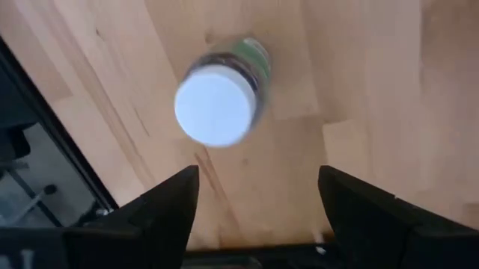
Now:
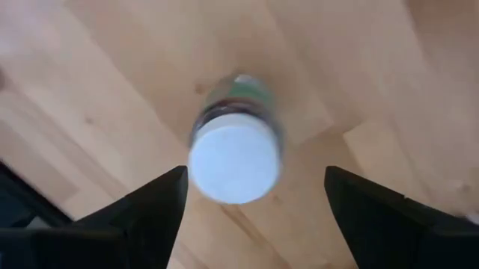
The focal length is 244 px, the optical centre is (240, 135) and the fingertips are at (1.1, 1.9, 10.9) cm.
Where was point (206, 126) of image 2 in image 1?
[200, 70]
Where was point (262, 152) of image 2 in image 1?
[238, 108]
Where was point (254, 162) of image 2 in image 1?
[228, 114]
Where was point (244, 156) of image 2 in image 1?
[222, 106]
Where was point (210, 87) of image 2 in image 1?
[218, 40]
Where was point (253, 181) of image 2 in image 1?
[223, 129]
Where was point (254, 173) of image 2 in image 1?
[226, 123]
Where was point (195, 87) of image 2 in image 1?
[205, 36]
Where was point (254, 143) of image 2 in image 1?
[234, 98]
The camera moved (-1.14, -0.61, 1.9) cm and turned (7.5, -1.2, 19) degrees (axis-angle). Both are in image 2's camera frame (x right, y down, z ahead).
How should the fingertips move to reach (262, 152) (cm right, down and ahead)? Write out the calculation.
In image 1: (238, 108)
Lens distortion: small
Corrected for the turn = (238, 108) rotated by (-7.5, 1.2, -19) degrees = (240, 141)
Shift in x = 240 − 262 = -22 px
Pixels from centre = 240 − 240 = 0 px
Depth = (focal length × move right − pixels from centre × move ahead) / shift = (244 × (-1.14) − 0 × 1.9) / (-22) = (-278.16 − 0) / (-22) = -278.16 / (-22) = 12.6 cm
Right of the camera = (x − centre x) × depth / focal length = (262 − 240) × 12.6 / 244 = 1.1 cm
Down from the camera = (y − centre y) × depth / focal length = (152 − 135) × 12.6 / 244 = 0.9 cm
Offset = (right, down, depth) − fingertips = (1.1, 0.9, 12.6) − (1.1, 1.9, 10.9) = (0.0, -1.0, 1.7) cm
Between the fingers? no
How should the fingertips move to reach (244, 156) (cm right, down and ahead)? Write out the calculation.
In image 1: (222, 106)
Lens distortion: small
Corrected for the turn = (222, 106) rotated by (-7.5, 1.2, -19) degrees = (224, 144)
Shift in x = 224 − 244 = -20 px
Pixels from centre = 224 − 240 = -16 px
Depth = (focal length × move right − pixels from centre × move ahead) / shift = (244 × (-1.14) − (-16) × 1.9) / (-20) = (-278.16 − (-30.4)) / (-20) = -247.76 / (-20) = 12.4 cm
Right of the camera = (x − centre x) × depth / focal length = (244 − 240) × 12.4 / 244 = 0.2 cm
Down from the camera = (y − centre y) × depth / focal length = (156 − 135) × 12.4 / 244 = 1.1 cm
Offset = (right, down, depth) − fingertips = (0.2, 1.1, 12.4) − (1.1, 1.9, 10.9) = (-0.9, -0.8, 1.5) cm
Between the fingers? no
